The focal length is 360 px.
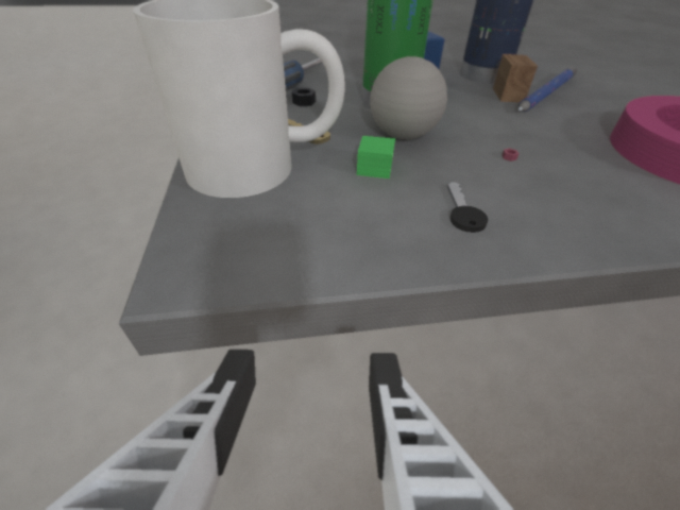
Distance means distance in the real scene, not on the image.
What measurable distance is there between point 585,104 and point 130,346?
0.949 meters

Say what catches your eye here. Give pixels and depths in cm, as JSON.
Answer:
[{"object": "mug", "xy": [231, 89], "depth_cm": 18.5}, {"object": "key", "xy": [465, 213], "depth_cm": 21.3}, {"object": "bottle", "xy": [392, 36], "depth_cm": 28.6}, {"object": "nut", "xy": [510, 154], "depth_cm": 26.3}, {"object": "ball", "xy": [408, 98], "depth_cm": 24.8}, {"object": "block", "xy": [375, 156], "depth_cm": 23.7}]

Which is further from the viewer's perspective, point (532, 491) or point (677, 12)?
point (677, 12)

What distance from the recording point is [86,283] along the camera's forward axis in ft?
3.243

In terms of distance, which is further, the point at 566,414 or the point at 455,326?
the point at 455,326

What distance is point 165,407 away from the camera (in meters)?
0.747

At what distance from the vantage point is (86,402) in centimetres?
75.2

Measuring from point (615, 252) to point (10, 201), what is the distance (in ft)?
5.487

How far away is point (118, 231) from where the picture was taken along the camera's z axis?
3.771 feet

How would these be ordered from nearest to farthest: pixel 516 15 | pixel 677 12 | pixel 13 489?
pixel 516 15, pixel 13 489, pixel 677 12

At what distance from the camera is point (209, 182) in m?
0.220

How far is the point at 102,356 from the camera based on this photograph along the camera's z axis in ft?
2.718

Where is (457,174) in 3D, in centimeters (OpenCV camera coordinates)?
(8.1, -5.5, 25.1)

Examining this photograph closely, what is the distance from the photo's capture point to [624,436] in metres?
0.721

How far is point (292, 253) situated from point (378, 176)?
91mm

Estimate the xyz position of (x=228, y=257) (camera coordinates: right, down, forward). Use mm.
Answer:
(-57, 1, 188)

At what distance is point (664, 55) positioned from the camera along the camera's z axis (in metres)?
0.481

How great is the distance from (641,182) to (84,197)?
4.977 ft
